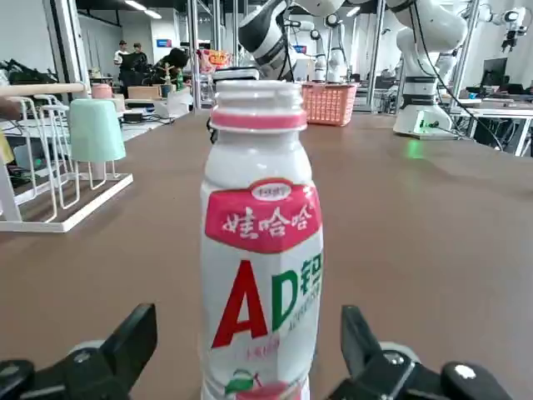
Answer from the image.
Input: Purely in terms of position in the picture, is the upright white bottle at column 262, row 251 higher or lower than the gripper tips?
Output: Higher
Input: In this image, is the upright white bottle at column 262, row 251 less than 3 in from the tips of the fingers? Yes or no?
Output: Yes
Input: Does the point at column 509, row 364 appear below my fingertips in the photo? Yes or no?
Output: Yes
